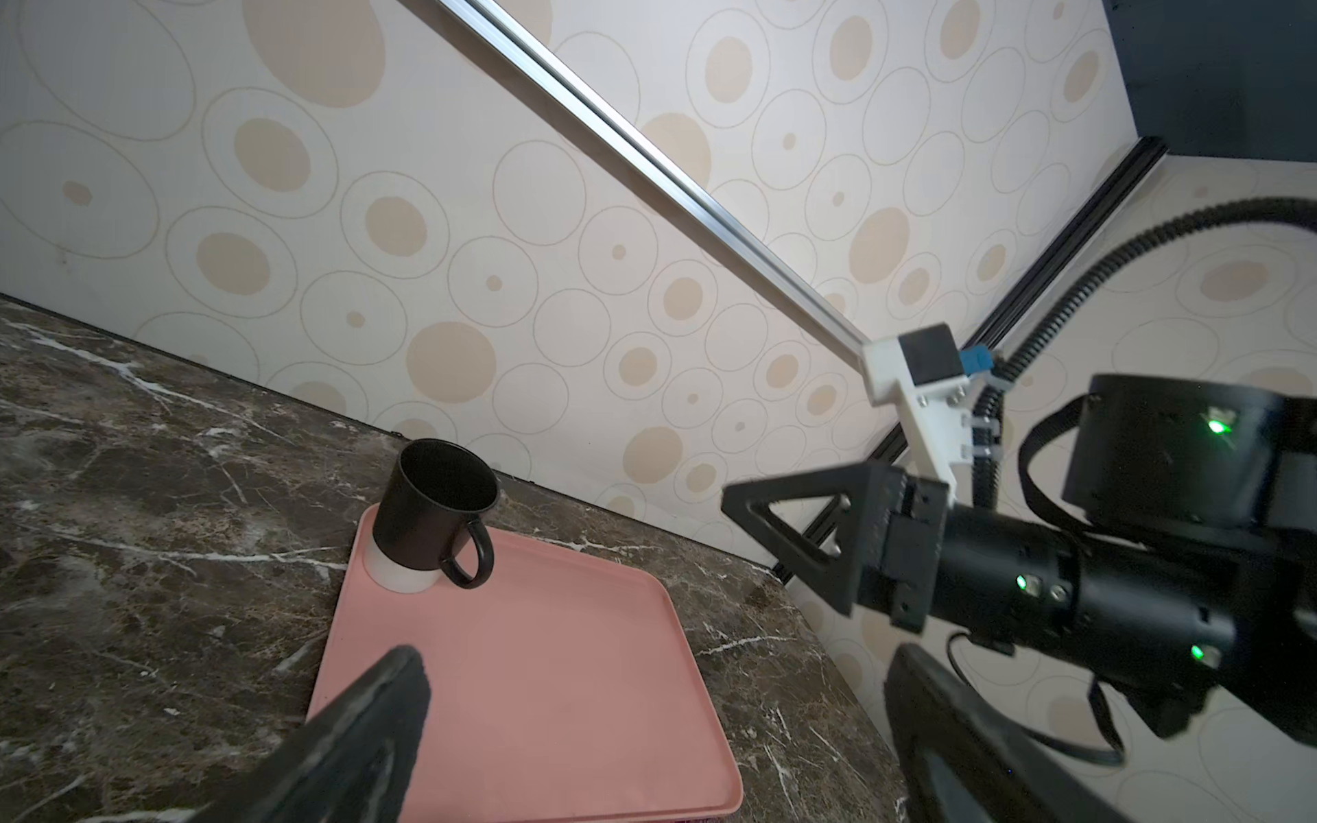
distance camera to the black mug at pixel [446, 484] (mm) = 432
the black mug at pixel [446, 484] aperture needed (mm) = 80
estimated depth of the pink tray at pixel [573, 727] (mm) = 398
